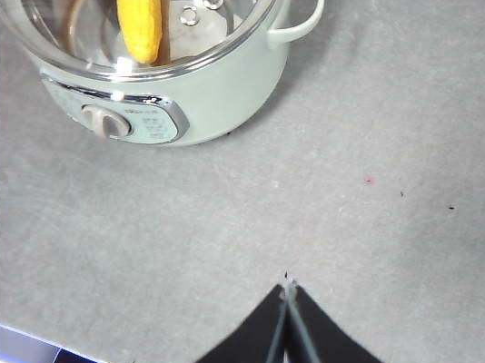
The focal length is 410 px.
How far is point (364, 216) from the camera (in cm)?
42.5
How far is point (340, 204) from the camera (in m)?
0.428
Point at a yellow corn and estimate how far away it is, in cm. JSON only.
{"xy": [140, 14], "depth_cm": 37.5}
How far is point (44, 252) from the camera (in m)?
0.405
